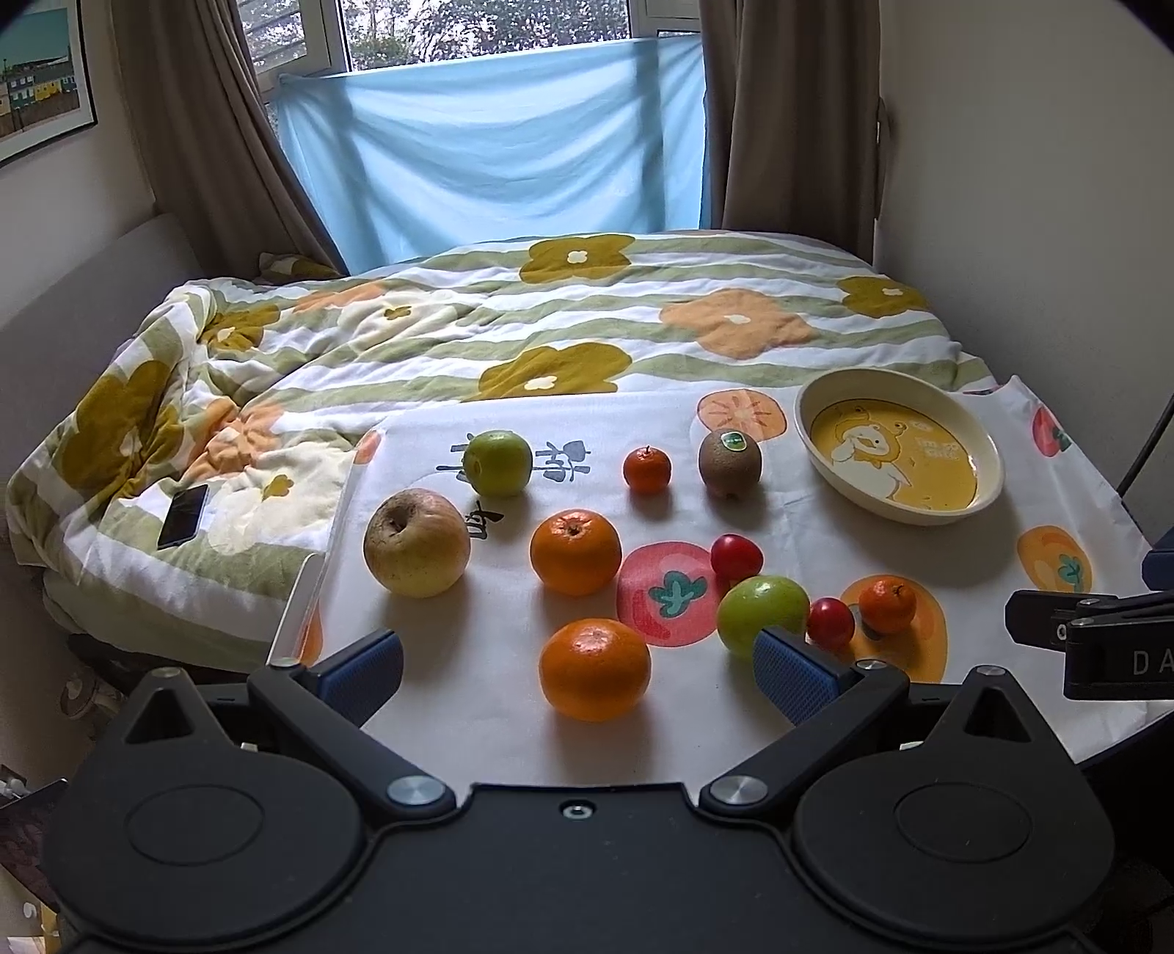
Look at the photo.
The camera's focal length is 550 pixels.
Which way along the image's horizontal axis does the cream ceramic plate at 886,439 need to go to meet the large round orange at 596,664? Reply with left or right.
left
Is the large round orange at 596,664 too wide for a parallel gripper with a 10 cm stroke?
nope
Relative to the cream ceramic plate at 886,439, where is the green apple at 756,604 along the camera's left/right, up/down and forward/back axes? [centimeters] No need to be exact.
left: 18, down: 12, back: 14
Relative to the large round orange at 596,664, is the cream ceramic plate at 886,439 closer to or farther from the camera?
farther
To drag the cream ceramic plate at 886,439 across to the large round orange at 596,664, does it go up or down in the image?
down
